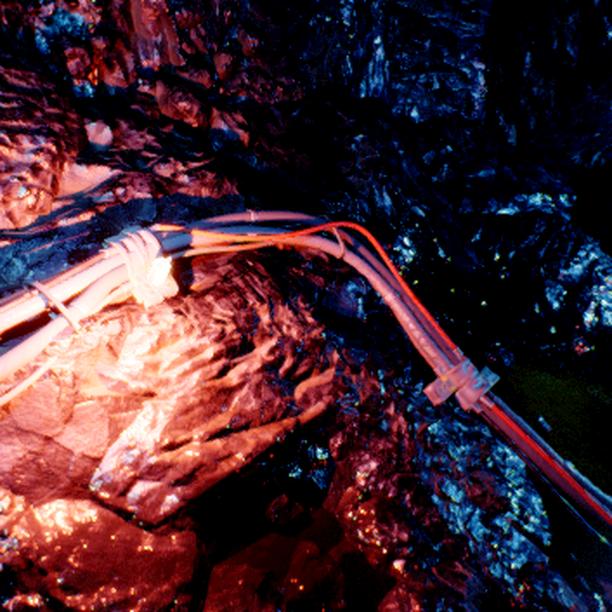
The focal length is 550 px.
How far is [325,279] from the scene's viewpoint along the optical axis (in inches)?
121

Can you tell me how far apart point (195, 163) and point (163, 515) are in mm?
1810

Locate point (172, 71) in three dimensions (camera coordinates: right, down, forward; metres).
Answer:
(-0.86, -1.49, 3.31)

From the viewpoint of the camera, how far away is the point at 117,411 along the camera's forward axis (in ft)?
7.51

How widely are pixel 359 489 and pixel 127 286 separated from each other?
4.62 ft

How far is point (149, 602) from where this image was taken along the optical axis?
1.97 m

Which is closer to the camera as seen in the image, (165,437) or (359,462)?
(165,437)

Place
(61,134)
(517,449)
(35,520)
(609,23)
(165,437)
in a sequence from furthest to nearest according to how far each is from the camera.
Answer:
1. (609,23)
2. (517,449)
3. (61,134)
4. (165,437)
5. (35,520)

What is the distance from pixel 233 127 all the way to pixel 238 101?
305 millimetres

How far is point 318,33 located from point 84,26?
1.56 m

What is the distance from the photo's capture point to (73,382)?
2.19 meters

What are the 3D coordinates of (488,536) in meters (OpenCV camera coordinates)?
(0.79, 1.00, 2.71)

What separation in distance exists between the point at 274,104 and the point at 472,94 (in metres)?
2.22

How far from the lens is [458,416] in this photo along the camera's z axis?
316cm

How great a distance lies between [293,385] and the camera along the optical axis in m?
2.82

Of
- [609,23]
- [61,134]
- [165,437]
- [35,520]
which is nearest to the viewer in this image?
[35,520]

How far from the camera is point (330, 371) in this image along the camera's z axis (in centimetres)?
288

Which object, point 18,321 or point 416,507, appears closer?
point 18,321

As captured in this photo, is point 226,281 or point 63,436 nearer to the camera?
point 63,436

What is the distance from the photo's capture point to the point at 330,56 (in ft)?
12.4

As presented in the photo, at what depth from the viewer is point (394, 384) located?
303cm

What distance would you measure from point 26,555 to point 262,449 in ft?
3.17

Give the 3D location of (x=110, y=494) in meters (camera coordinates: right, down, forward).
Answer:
(-0.76, 0.72, 2.17)
